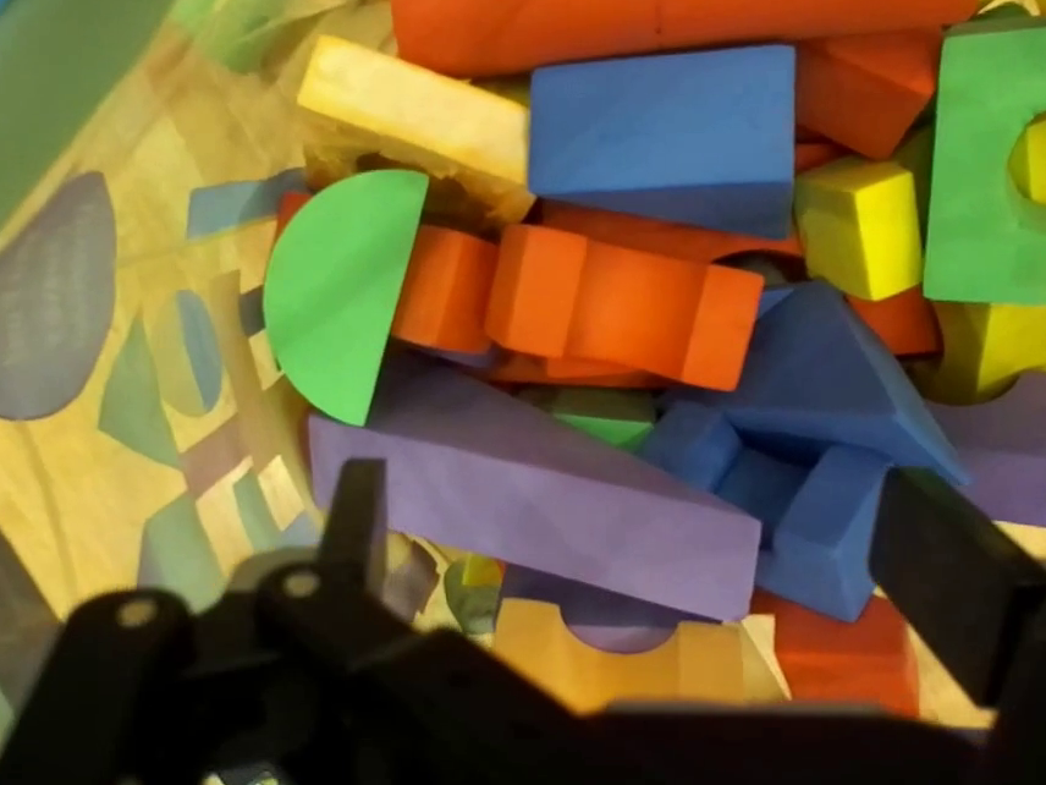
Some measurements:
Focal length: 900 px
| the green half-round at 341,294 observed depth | 0.272 m. |
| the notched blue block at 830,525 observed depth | 0.256 m. |
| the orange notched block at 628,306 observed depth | 0.278 m. |
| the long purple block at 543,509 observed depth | 0.285 m. |
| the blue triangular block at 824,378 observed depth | 0.271 m. |
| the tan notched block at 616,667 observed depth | 0.300 m. |
